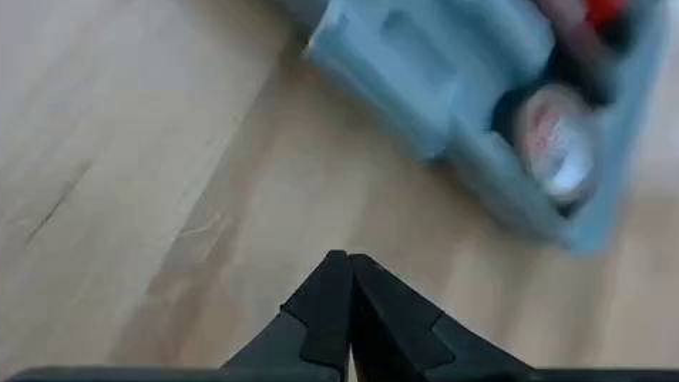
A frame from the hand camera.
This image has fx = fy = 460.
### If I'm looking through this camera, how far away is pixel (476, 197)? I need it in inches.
6.8 inches

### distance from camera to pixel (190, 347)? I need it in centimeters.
11.2 centimeters

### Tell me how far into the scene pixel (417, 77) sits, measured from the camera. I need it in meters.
0.138 meters

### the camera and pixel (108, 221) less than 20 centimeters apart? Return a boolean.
true

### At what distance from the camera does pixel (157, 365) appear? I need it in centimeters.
10.8 centimeters

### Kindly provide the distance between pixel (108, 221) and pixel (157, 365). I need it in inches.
1.5 inches

